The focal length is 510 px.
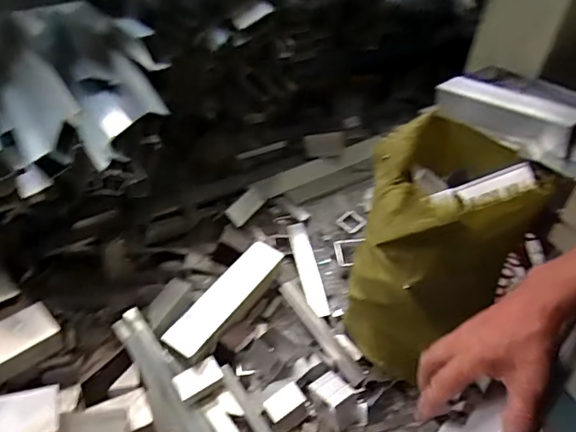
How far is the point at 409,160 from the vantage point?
4.045 ft

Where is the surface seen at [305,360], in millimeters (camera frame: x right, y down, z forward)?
(48, 403, 1406)

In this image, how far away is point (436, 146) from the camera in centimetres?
124.7

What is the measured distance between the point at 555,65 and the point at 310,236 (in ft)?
3.120

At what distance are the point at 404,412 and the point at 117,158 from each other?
101.1cm

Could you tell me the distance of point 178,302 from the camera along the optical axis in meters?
1.540

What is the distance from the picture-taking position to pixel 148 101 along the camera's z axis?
1248 mm

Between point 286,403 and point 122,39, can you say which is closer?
point 286,403

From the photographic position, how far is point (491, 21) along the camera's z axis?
1225 mm

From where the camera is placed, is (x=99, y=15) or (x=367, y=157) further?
(x=367, y=157)

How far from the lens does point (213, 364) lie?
135.7 cm

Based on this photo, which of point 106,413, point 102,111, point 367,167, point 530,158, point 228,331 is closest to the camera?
point 530,158

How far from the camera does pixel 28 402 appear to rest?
3.591 feet

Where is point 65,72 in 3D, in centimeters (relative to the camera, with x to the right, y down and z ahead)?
(-60.4, -38.9, 138.0)

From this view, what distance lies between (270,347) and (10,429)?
642 mm

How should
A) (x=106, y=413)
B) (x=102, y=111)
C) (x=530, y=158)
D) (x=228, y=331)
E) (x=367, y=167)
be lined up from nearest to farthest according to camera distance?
(x=530, y=158) < (x=106, y=413) < (x=102, y=111) < (x=228, y=331) < (x=367, y=167)

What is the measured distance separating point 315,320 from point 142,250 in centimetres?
61.9

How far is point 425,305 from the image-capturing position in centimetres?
112.1

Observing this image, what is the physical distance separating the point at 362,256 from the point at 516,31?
641mm

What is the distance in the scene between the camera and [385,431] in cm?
133.0

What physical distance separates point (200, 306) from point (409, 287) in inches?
25.78

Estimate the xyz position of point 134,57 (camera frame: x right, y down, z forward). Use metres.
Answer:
(-0.412, -0.425, 1.365)

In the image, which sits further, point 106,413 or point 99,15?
point 99,15
